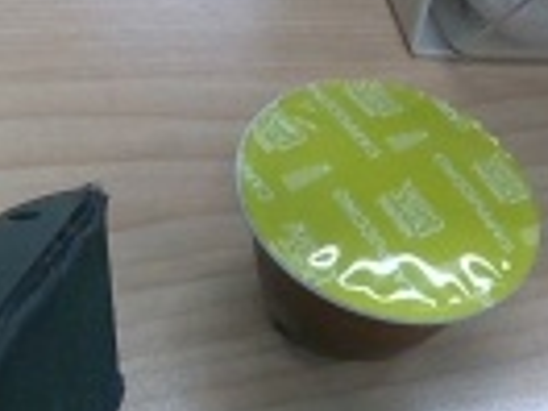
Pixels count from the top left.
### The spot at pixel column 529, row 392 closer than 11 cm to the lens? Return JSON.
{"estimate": false}

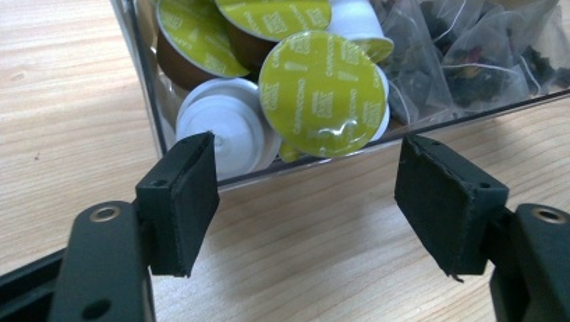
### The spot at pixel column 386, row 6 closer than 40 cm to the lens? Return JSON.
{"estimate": true}

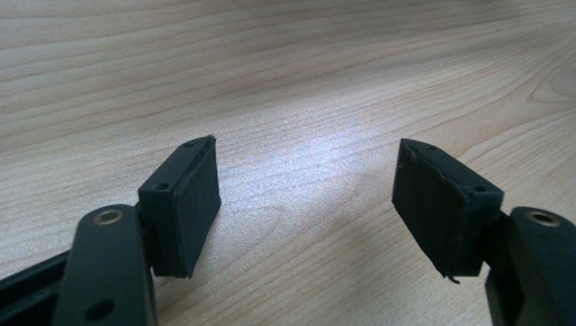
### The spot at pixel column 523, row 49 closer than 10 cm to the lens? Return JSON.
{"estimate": false}

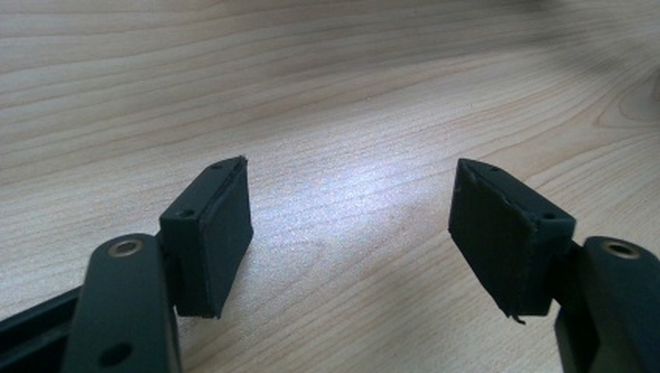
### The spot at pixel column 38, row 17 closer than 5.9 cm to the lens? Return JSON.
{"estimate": false}

